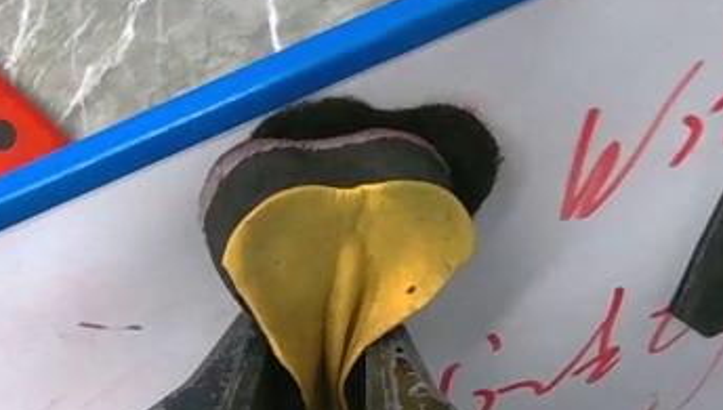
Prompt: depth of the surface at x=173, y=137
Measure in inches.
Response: 5 inches.

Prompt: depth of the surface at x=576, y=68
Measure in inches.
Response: 5 inches.

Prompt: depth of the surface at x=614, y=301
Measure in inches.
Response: 7 inches.

